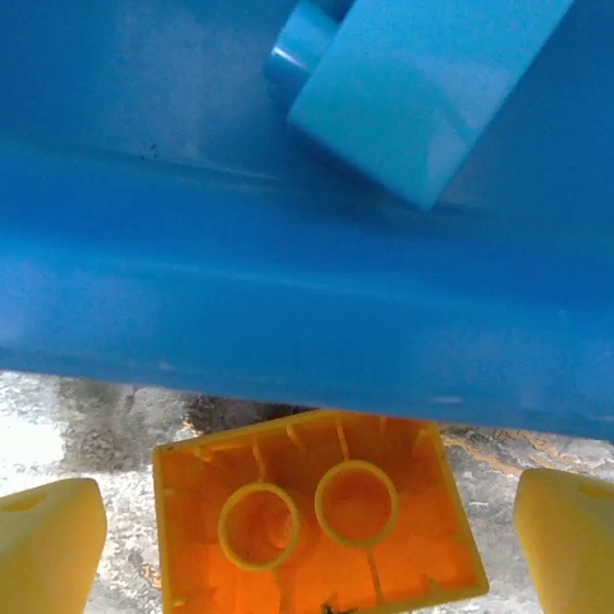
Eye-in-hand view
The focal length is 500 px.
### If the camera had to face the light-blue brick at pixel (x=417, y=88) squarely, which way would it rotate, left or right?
Right.

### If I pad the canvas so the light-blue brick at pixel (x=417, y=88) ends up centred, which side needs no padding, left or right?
Left.

